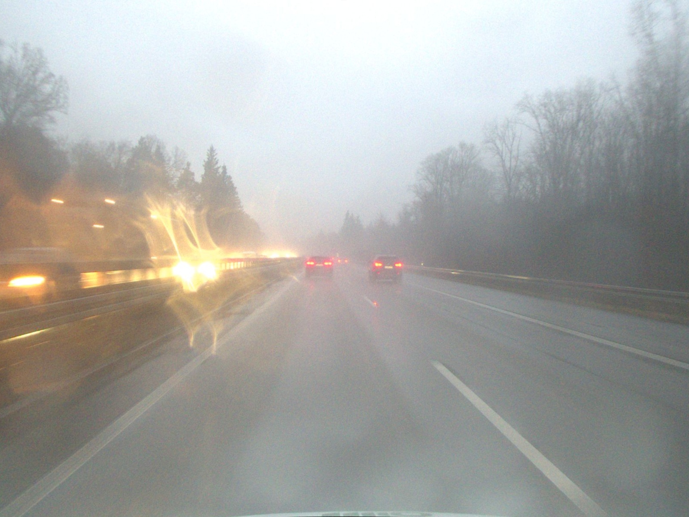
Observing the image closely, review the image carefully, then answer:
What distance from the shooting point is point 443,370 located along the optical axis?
31.4 feet

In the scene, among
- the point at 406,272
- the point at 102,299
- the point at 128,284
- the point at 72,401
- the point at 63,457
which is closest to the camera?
the point at 63,457

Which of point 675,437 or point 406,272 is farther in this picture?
point 406,272

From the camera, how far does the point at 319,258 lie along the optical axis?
46051mm

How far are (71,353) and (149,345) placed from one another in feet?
7.26

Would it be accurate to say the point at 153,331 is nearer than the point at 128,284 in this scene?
Yes

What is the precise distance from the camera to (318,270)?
151ft

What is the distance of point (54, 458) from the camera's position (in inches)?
205

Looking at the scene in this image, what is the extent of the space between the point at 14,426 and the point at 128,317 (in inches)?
330

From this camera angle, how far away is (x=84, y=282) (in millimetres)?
11483

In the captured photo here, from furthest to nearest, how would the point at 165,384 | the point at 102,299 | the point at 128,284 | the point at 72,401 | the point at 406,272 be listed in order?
the point at 406,272 > the point at 128,284 > the point at 102,299 > the point at 165,384 > the point at 72,401

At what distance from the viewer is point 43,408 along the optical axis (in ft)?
22.8

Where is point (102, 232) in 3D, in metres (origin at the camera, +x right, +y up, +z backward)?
(-11.95, 1.22, -34.31)

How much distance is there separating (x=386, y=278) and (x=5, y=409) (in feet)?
119

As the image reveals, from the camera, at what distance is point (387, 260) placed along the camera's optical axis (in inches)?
1648

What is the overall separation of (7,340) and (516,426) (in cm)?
571

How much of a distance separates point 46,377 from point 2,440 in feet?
6.23

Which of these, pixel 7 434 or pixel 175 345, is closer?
pixel 7 434

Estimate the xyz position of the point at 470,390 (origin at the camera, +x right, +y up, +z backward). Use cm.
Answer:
(149, -149, -826)

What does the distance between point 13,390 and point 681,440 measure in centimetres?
615

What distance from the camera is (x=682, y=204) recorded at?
5024 cm

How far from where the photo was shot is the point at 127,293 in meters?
12.7

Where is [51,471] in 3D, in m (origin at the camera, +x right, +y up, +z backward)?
(-2.12, -1.47, -5.02)
